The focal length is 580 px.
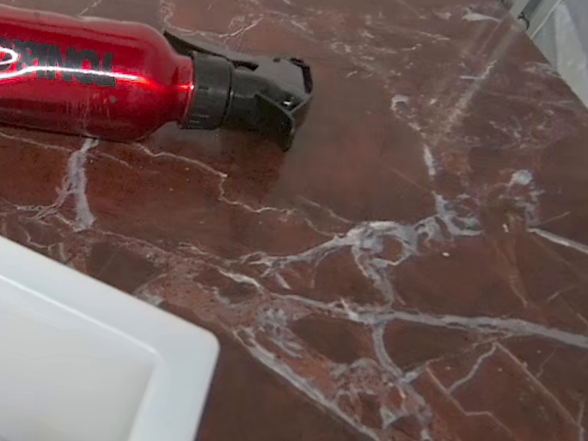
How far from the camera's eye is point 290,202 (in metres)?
0.267

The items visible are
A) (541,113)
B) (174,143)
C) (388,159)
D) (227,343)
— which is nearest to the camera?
(227,343)

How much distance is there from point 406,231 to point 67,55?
15.8cm

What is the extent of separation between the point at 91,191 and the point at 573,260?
0.667 ft

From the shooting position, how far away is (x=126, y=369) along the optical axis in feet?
0.377

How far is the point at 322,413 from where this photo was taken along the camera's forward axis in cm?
21.0

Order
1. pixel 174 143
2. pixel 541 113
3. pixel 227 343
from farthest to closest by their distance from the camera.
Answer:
pixel 541 113 → pixel 174 143 → pixel 227 343

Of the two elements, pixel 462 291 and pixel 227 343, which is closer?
pixel 227 343

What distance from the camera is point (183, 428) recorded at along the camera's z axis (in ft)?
0.341

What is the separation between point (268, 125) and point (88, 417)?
15.0 cm

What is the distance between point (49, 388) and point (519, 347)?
186 mm

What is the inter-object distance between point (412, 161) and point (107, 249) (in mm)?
159

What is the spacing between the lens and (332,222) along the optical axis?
26.8 centimetres

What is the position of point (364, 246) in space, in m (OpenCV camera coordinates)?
(0.024, 0.010, 0.266)

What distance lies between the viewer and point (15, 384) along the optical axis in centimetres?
13.0

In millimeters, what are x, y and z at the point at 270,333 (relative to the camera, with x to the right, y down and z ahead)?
(-10, 38, 221)

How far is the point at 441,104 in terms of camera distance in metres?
0.353

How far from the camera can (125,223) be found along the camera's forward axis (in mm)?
226

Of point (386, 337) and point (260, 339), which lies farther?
point (386, 337)

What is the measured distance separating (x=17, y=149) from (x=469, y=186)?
0.207 meters

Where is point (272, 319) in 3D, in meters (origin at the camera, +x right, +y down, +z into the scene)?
(-0.010, 0.034, 0.226)

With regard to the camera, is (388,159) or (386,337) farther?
(388,159)

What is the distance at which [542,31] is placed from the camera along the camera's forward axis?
1.694 ft
